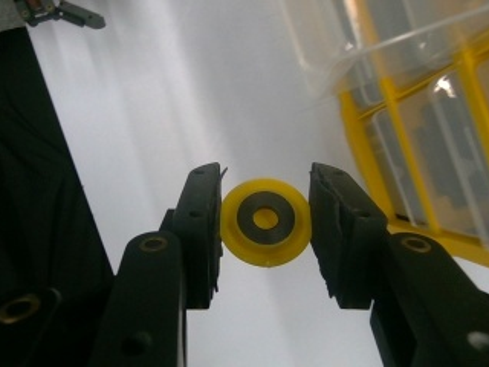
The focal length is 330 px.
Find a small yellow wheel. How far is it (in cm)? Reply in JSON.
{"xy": [266, 251], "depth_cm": 8.8}
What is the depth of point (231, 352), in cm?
40.9
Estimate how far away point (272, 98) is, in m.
0.403
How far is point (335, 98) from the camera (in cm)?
40.2
